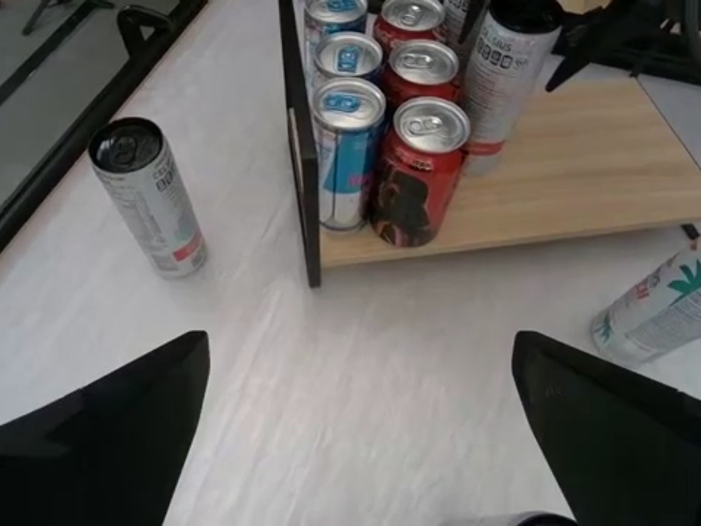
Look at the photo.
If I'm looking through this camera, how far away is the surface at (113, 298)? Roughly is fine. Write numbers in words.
forty-three centimetres
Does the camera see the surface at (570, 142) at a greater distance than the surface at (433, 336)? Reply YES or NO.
YES
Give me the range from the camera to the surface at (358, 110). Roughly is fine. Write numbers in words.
thirty-three centimetres
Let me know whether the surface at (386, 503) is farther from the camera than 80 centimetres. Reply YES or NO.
NO
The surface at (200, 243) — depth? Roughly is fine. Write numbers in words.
forty-four centimetres
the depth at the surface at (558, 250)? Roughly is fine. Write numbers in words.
forty-nine centimetres
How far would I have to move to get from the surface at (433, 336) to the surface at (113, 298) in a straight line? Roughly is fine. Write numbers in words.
thirty centimetres
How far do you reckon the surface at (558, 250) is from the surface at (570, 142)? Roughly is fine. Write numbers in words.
eleven centimetres
